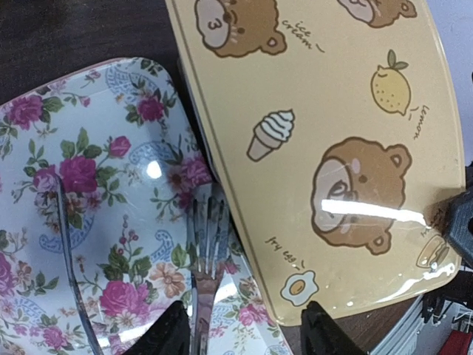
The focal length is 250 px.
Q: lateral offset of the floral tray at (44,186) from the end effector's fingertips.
left by 11.8 centimeters
